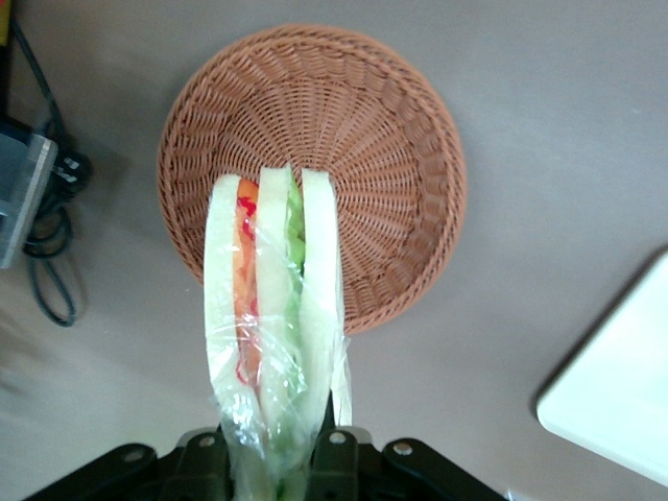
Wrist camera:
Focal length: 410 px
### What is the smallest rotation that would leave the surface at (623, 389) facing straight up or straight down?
0°.

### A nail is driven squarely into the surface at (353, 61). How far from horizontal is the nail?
30°.

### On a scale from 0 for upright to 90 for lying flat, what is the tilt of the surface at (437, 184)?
27°.

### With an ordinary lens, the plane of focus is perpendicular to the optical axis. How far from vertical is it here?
69°.

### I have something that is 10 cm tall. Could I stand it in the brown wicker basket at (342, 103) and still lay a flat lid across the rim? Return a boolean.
False

